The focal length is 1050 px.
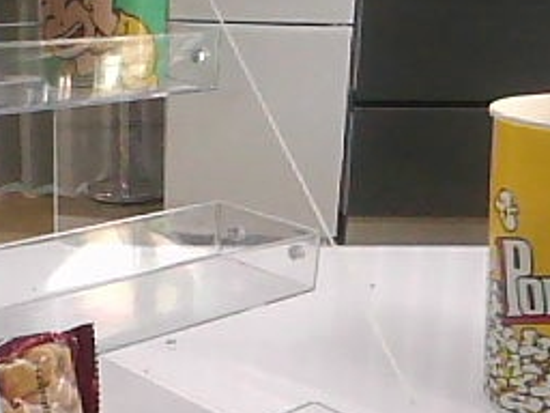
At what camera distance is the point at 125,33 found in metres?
0.502

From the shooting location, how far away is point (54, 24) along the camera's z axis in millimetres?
511

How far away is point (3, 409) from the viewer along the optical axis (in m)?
0.352

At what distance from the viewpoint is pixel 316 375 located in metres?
0.678

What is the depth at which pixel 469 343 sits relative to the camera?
2.442 feet

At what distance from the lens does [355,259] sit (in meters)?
0.919

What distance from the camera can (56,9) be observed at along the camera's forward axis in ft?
1.667

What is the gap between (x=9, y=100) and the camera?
45.0 cm
